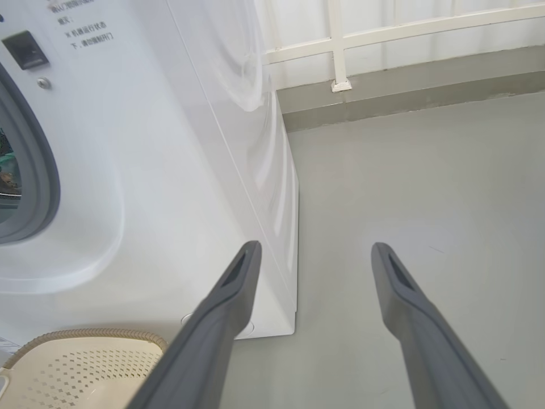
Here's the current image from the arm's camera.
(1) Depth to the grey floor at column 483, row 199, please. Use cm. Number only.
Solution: 52.8
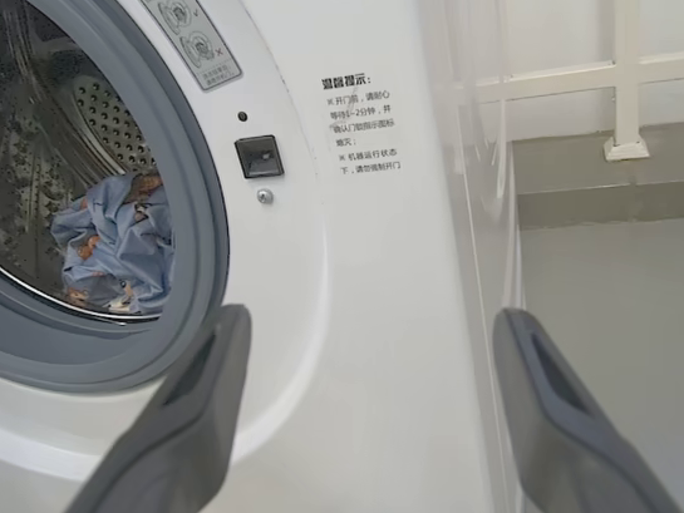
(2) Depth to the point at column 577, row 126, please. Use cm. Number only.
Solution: 102.7
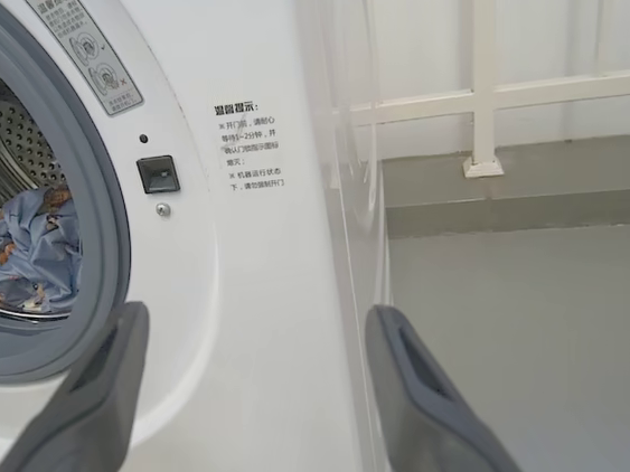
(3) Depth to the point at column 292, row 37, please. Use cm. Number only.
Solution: 24.1
